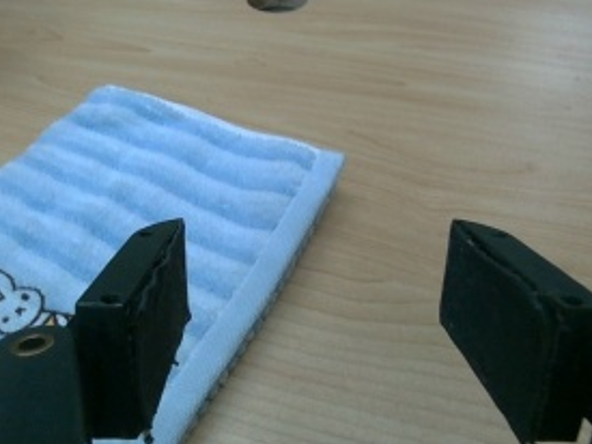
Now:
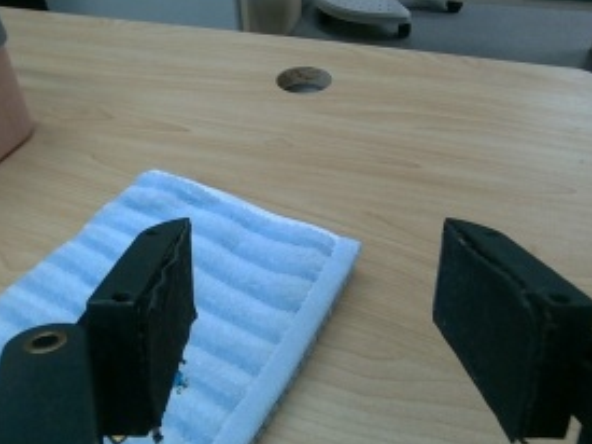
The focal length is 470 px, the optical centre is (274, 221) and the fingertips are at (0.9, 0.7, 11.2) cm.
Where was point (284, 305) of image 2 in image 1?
[259, 224]
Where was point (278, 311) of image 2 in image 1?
[253, 230]
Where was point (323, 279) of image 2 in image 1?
[303, 194]
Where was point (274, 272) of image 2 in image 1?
[247, 190]
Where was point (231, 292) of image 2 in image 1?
[198, 212]
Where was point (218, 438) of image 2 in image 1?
[185, 368]
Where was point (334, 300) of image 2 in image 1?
[316, 217]
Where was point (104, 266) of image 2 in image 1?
[51, 189]
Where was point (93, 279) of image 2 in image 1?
[37, 202]
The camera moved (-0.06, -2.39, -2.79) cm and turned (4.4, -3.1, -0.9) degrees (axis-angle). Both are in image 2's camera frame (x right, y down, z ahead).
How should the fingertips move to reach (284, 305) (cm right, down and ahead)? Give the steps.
Same point in image 1: (259, 224)
Lens distortion: small
With the camera's turn undone = (259, 224) rotated by (-4.4, 3.1, 0.9) degrees = (284, 260)
Parallax in y = 260 - 305 = -45 px
Pixels from centre = 260 - 221 = 39 px
Depth = (focal length * move down - pixels from centre * move ahead) / parallax = (470 * (-2.39) - 39 * (-2.79)) / (-45) = (-1123.3 - (-108.81)) / (-45) = -1014.49 / (-45) = 22.5 cm
Right of the camera = (x - centre x) * depth / focal length = (284 - 274) * 22.5 / 470 = 0.5 cm
Down from the camera = (y - centre y) * depth / focal length = (305 - 221) * 22.5 / 470 = 4.0 cm
Offset = (right, down, depth) - fingertips = (0.5, 4.0, 22.5) - (0.9, 0.7, 11.2) = (-0.4, 3.3, 11.3) cm
If I closed now, would that point be between the fingertips? no
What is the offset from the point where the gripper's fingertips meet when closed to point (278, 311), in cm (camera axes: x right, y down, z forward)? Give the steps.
Same point in image 1: (253, 230)
Lens distortion: small
With the camera's turn undone = (253, 230) rotated by (-4.4, 3.1, 0.9) degrees = (278, 266)
Parallax in y = 266 - 311 = -45 px
Pixels from centre = 266 - 221 = 45 px
Depth = (focal length * move down - pixels from centre * move ahead) / parallax = (470 * (-2.39) - 45 * (-2.79)) / (-45) = (-1123.3 - (-125.55)) / (-45) = -997.75 / (-45) = 22.2 cm
Right of the camera = (x - centre x) * depth / focal length = (278 - 274) * 22.2 / 470 = 0.2 cm
Down from the camera = (y - centre y) * depth / focal length = (311 - 221) * 22.2 / 470 = 4.3 cm
Offset = (right, down, depth) - fingertips = (0.2, 4.3, 22.2) - (0.9, 0.7, 11.2) = (-0.7, 3.6, 11.0) cm
If I closed now, would that point be between the fingertips? no
